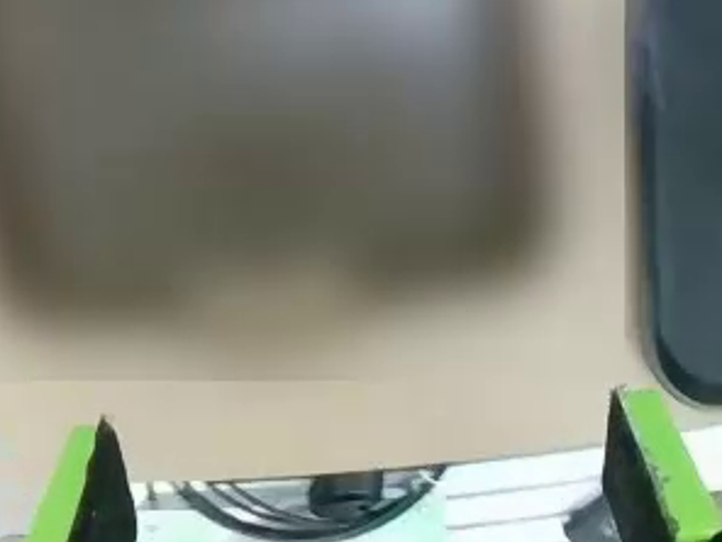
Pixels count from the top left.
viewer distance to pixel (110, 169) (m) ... 0.431
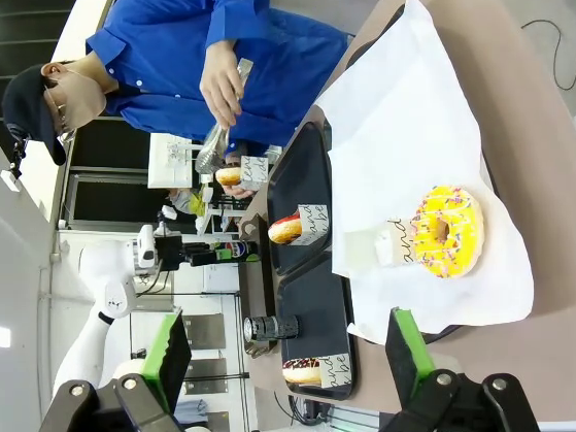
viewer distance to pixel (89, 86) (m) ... 0.722
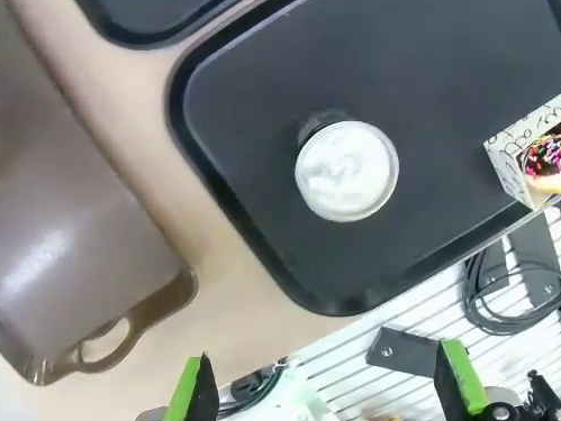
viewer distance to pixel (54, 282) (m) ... 0.368
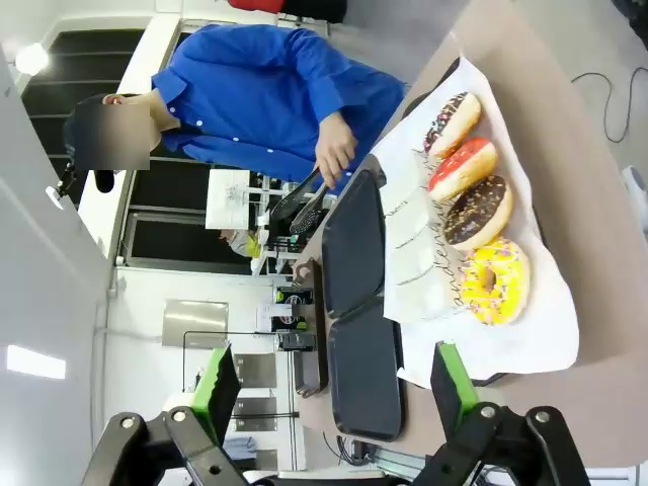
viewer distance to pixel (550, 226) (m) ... 0.320
